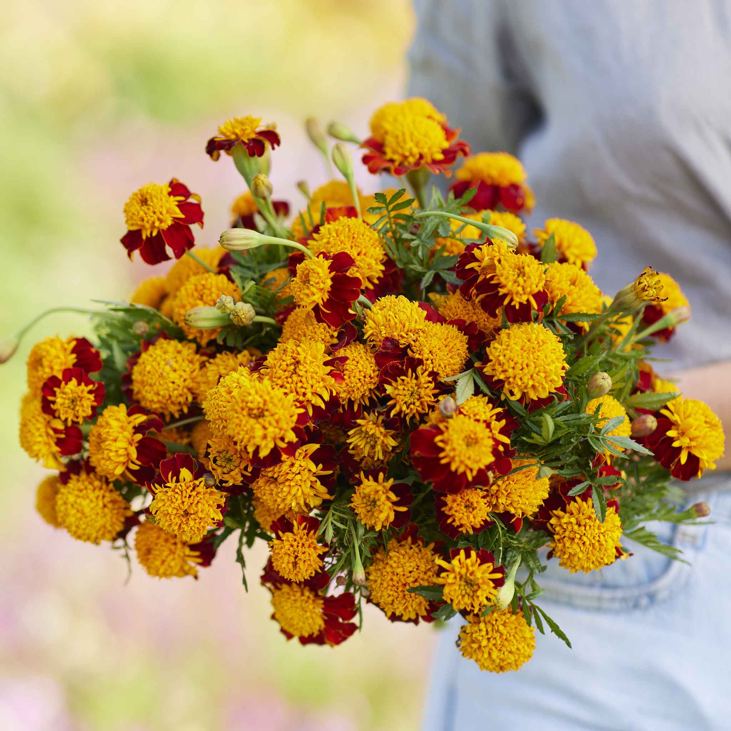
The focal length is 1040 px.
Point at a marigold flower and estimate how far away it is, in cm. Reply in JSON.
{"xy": [403, 577], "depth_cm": 51.7}
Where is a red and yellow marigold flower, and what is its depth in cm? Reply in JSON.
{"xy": [412, 140], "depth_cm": 57.8}
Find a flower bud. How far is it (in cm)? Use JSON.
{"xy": [205, 318], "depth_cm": 52.7}
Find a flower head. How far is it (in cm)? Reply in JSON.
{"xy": [161, 221], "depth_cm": 53.6}
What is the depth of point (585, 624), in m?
0.692
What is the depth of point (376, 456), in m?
0.501
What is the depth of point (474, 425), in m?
0.470
